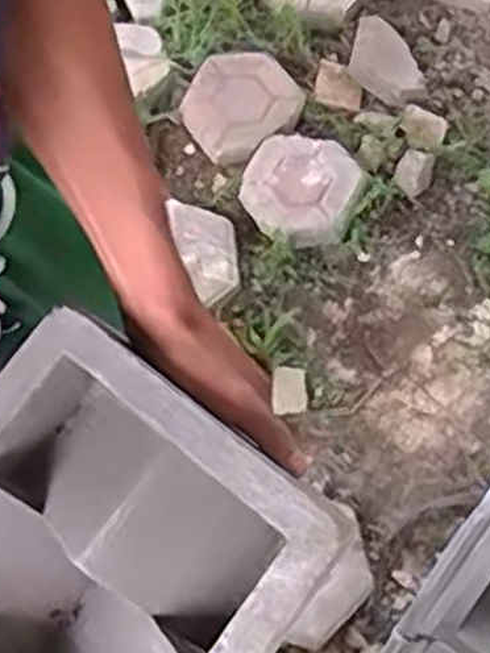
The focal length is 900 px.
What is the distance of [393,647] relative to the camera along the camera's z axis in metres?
1.33

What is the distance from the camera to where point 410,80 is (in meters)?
1.59

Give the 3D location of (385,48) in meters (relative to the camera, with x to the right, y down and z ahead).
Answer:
(0.260, -0.516, 1.608)

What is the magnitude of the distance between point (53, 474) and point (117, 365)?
89 millimetres

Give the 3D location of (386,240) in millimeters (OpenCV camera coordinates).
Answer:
(236, -145, 1484)

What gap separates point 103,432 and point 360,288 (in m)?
0.97

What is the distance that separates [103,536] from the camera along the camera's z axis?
0.48 meters

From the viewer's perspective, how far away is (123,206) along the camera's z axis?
49.1cm

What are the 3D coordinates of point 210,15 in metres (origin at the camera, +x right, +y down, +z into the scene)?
(-0.065, -0.571, 1.593)

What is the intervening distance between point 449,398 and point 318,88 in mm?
592

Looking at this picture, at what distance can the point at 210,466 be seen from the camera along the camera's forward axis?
0.48 meters

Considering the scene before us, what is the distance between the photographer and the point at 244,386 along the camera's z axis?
1.677 feet

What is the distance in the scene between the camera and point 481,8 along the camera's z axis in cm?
167.6

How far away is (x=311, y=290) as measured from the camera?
4.826 ft

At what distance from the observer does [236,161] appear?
1.54 meters
